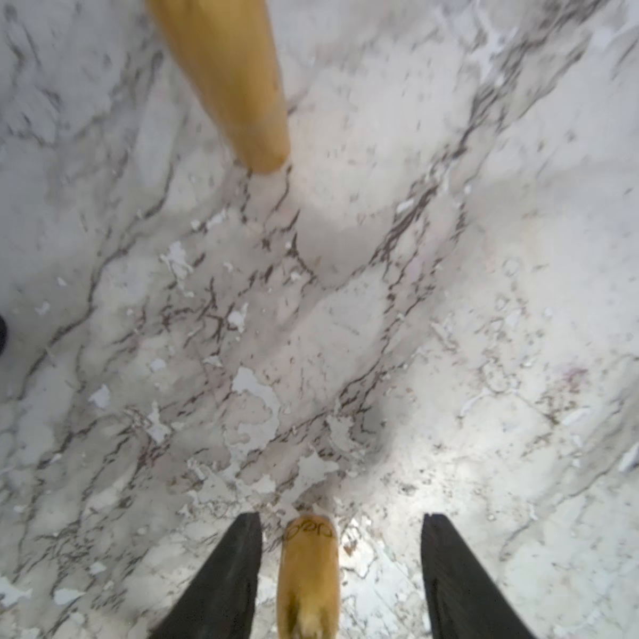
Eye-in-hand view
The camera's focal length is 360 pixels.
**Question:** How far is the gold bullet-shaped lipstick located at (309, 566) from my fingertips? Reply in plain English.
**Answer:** The gap between the jaw tips and the gold bullet-shaped lipstick located at (309, 566) is about 1.7cm.

